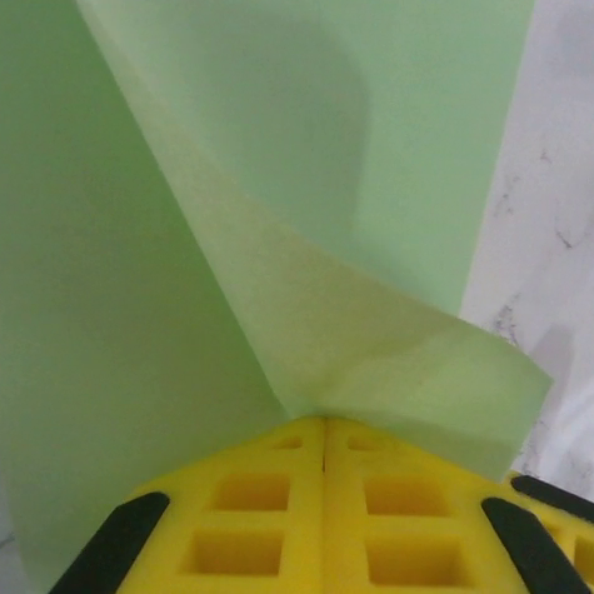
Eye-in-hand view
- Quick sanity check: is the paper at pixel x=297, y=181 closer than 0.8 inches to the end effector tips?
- No.
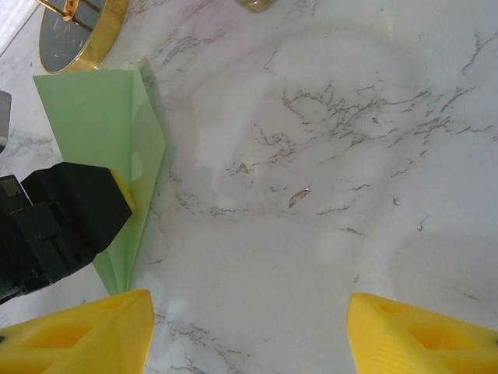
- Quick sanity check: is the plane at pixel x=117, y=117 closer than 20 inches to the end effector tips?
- Yes.
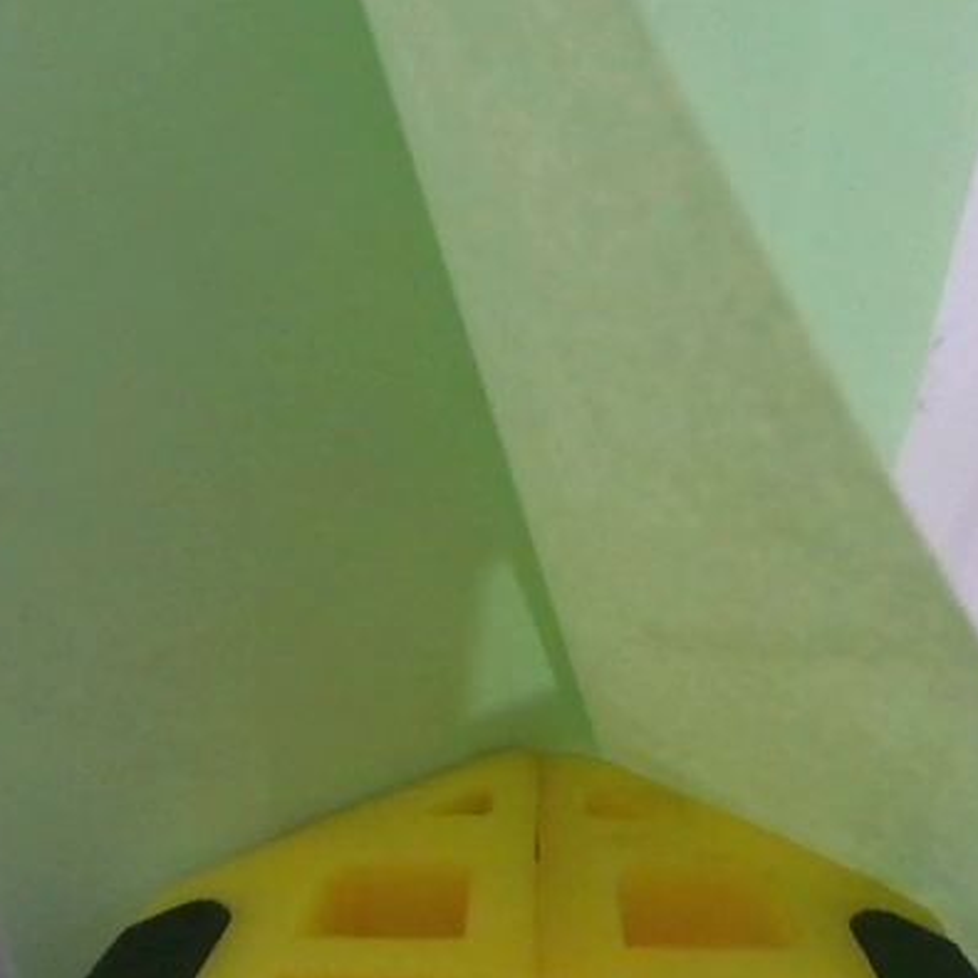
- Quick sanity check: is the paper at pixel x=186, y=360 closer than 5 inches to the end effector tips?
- Yes.
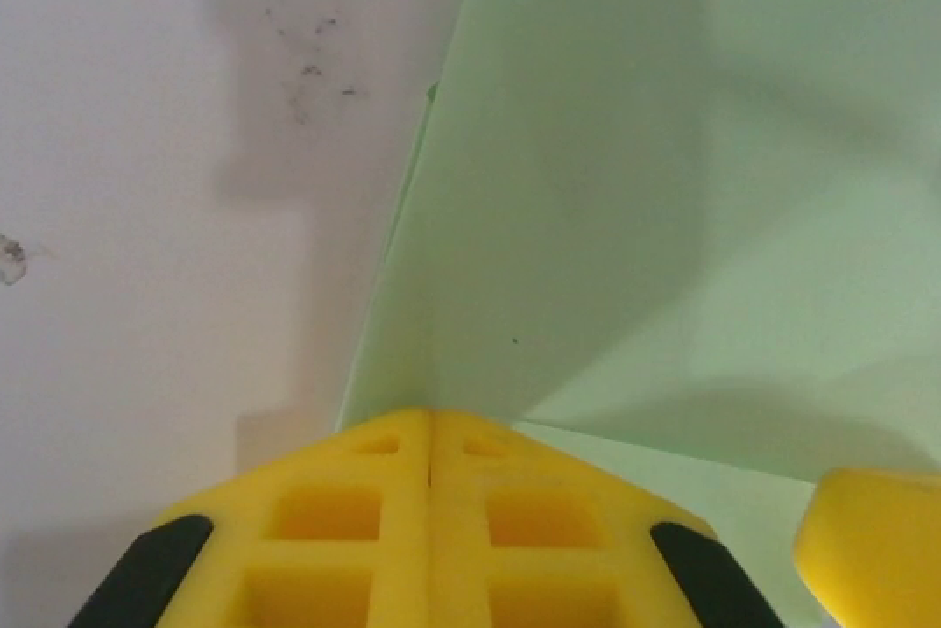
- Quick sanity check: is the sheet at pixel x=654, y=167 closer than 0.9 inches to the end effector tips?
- No.
